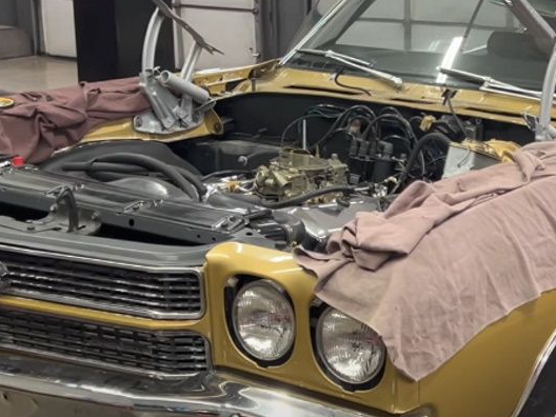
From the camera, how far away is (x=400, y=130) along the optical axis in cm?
348

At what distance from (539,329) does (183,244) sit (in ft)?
2.68

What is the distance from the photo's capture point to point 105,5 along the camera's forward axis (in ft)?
21.0

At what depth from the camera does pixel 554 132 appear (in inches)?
121

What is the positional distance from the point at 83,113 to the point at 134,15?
2.87 metres

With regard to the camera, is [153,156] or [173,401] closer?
[173,401]

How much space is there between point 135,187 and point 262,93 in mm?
897

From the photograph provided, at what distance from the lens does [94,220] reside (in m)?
2.75

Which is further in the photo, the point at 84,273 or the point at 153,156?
the point at 153,156

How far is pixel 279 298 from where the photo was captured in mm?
2352

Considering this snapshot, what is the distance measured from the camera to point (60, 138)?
12.1ft

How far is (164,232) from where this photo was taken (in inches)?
103

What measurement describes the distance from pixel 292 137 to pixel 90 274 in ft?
4.49

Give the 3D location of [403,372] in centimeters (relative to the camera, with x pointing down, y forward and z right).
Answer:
(31, 214, 23)

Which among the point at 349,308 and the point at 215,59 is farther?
the point at 215,59

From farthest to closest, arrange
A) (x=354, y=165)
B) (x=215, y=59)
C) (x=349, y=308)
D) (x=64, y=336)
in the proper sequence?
(x=215, y=59) → (x=354, y=165) → (x=64, y=336) → (x=349, y=308)

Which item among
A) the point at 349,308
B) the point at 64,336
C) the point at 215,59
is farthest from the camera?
the point at 215,59

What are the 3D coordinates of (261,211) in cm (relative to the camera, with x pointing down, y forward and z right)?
(1, 267, -4)

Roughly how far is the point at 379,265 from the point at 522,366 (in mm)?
414

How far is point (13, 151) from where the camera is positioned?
3577mm

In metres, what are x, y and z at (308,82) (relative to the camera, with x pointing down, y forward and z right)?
(-0.42, 3.86, 0.10)

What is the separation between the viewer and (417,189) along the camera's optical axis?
254cm

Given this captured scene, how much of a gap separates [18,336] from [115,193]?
44 cm
